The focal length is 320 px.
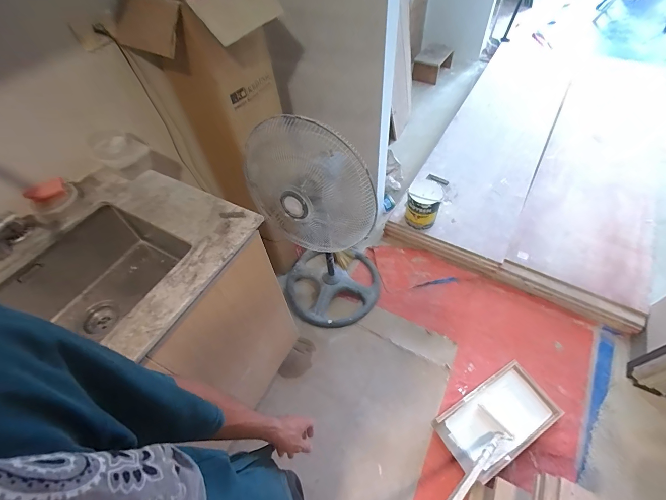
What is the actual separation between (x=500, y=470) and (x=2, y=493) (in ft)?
4.896

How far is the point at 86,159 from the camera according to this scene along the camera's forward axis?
916 millimetres

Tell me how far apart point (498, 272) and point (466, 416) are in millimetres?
721

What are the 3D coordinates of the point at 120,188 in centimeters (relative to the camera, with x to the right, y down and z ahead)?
(-62.3, -18.0, 94.6)

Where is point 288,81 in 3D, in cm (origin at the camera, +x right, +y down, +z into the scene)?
(-22.3, -83.9, 161.4)

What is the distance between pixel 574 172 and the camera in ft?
6.754

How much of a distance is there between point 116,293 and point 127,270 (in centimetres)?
8.0

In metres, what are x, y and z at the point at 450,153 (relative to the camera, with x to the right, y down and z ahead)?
(0.782, -0.642, 2.153)

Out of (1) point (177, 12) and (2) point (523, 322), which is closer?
(1) point (177, 12)

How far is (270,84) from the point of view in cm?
115.5

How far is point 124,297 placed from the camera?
3.317ft

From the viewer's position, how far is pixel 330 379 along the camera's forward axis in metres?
1.468

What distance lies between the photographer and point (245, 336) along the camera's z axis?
1021 millimetres

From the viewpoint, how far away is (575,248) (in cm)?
163.1

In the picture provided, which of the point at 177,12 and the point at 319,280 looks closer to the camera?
the point at 177,12

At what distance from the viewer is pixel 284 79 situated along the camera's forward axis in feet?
5.222

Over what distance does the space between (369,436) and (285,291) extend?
0.821m

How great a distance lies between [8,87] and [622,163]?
3.029 metres

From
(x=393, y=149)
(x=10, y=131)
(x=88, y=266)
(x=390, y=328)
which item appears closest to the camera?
(x=10, y=131)

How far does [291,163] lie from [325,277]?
0.753 meters

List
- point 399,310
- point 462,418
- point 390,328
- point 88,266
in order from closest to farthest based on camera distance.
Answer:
point 88,266 → point 462,418 → point 390,328 → point 399,310

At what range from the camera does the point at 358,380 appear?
1.466 metres

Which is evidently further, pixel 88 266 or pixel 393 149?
pixel 393 149
